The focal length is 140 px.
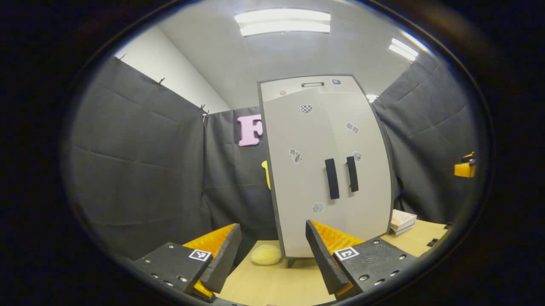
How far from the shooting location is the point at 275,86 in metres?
0.619

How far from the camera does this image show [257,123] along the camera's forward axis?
48.27 inches

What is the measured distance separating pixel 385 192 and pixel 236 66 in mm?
2816

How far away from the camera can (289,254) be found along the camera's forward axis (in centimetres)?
43.7

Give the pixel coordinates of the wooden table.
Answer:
[272, 284]

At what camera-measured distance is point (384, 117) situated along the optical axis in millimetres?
1092

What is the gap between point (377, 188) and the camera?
0.455 m

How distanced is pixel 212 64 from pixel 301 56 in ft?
5.287

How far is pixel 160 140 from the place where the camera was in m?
0.704

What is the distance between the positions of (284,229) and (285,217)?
6.3 centimetres

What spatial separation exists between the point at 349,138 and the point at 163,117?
1196mm

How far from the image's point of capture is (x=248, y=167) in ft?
3.563

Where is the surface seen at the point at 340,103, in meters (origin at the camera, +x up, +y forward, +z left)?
(0.283, 0.544, -0.327)

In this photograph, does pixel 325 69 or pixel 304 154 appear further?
pixel 325 69

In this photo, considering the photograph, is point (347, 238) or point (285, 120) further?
point (285, 120)

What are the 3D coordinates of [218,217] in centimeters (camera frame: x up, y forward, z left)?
(-57.7, 94.9, 43.7)

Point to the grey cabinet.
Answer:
(328, 169)

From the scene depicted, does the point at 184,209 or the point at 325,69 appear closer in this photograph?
the point at 184,209

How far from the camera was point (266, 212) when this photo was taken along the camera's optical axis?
969mm
